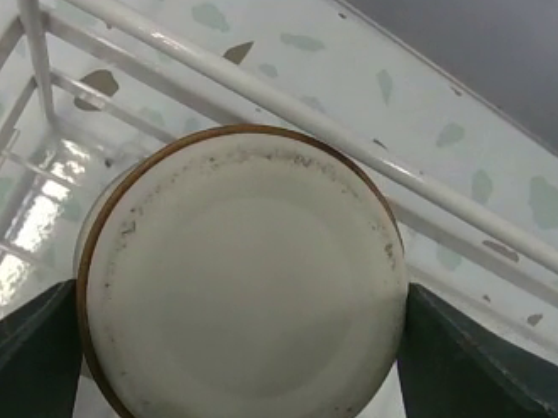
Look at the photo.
Q1. Compared with the surface at 65,114, is the surface at 479,253 farther from the camera?
[1] No
[2] Yes
A1. 2

Q2. How do the surface at 198,21 and the surface at 389,273 compare, which is closer to the camera?
[1] the surface at 389,273
[2] the surface at 198,21
A2. 1

Q3. Depth to the surface at 457,53, please.
[1] 314 mm
[2] 140 mm
[3] 210 mm
A3. 1

